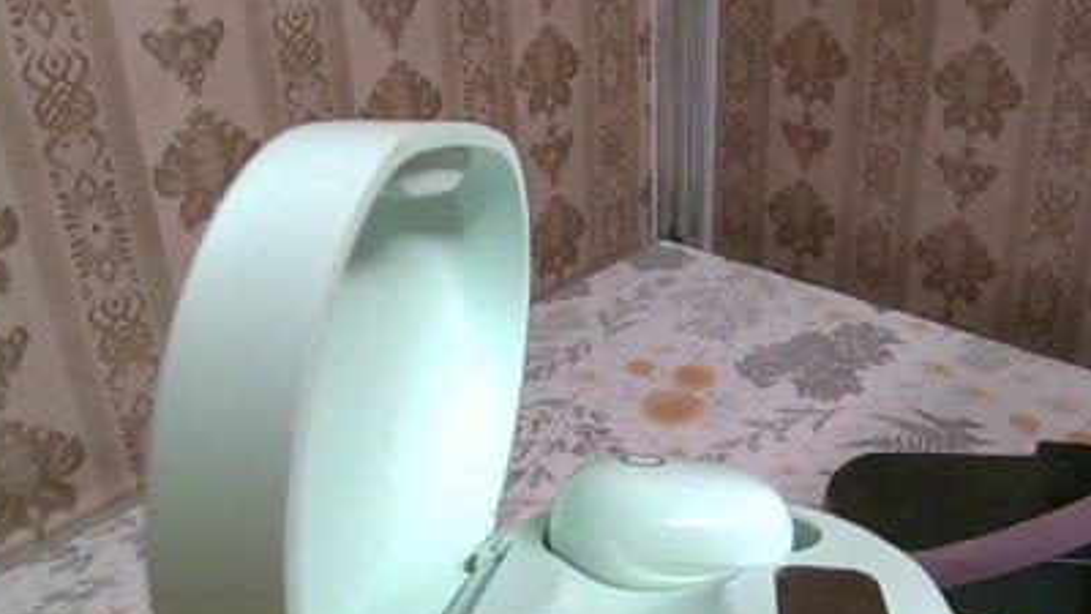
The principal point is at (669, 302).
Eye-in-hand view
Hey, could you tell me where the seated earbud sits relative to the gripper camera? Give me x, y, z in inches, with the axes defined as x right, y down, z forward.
(-0.1, 0.7, 3.4)

